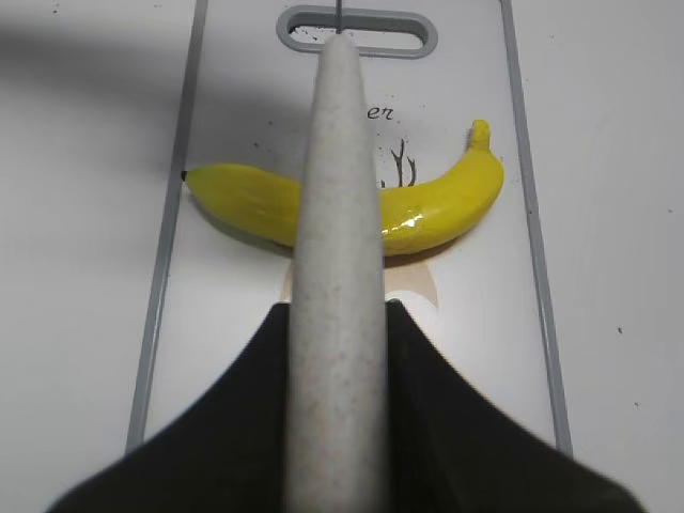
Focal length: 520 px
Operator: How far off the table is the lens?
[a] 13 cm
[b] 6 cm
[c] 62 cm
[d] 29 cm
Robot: d
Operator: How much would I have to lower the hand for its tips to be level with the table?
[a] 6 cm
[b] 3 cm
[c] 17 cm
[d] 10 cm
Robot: c
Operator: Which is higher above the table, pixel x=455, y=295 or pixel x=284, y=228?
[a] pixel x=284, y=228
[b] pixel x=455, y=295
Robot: a
